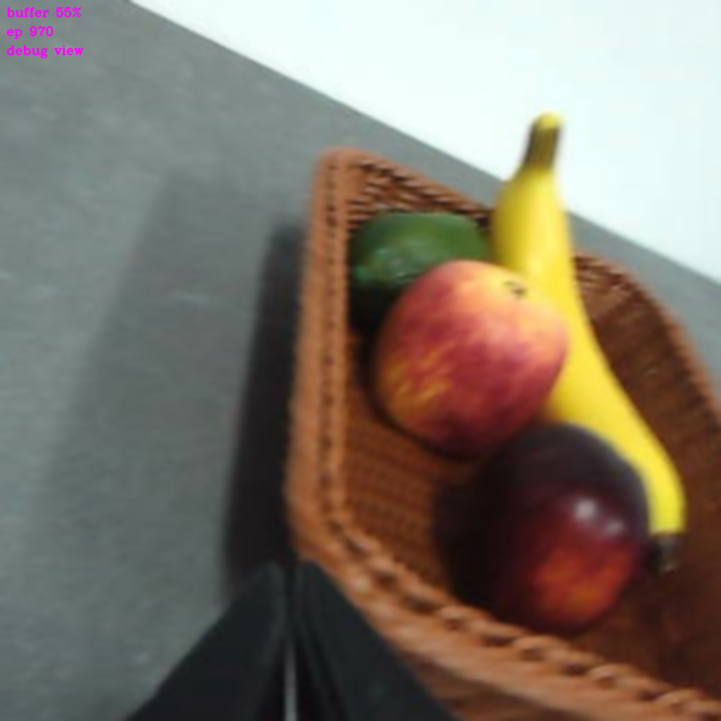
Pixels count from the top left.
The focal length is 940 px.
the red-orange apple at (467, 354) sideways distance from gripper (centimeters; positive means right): 6.2
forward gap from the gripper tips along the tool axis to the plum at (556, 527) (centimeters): 14.2
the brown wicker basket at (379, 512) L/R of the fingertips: right
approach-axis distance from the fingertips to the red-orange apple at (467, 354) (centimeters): 21.2
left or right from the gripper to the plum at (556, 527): right
